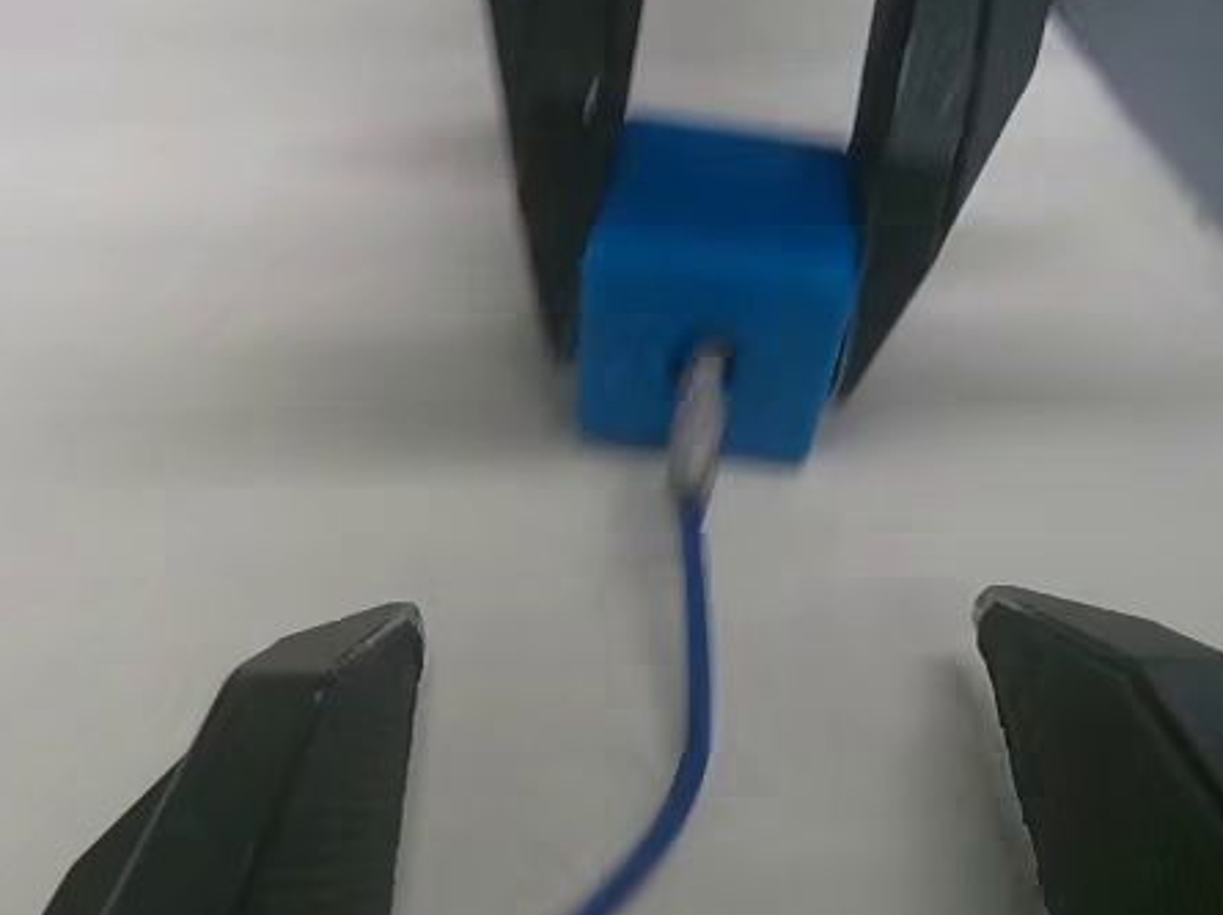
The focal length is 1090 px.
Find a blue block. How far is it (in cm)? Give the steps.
Position in the image: (724, 243)
Edge pixels: (584, 275), (849, 308)
Apparent span = √((849 − 584)² + (308 − 275)²) = 267 px
Physical span ≈ 2.8 cm
Distance from the camera = focal length × physical span ÷ apparent span = 1090 × 2.8 ÷ 267 = 11.4 cm
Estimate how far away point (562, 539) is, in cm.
12.0
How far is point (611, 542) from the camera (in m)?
0.120
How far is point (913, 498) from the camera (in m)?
0.124
